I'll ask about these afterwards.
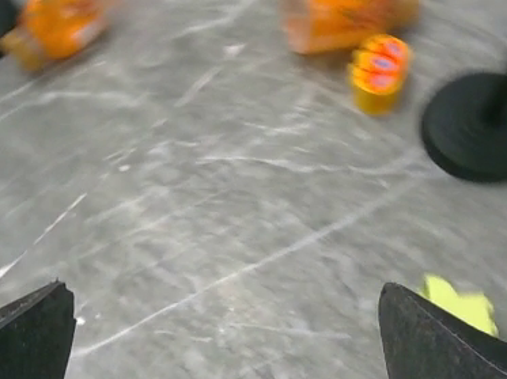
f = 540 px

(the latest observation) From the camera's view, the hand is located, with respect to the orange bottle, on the left.
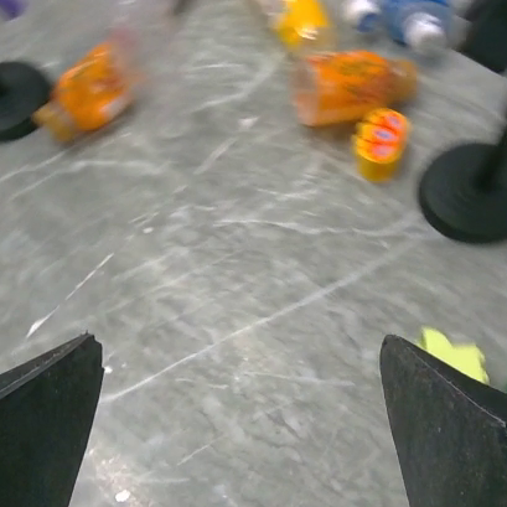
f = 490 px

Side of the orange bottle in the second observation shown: right.
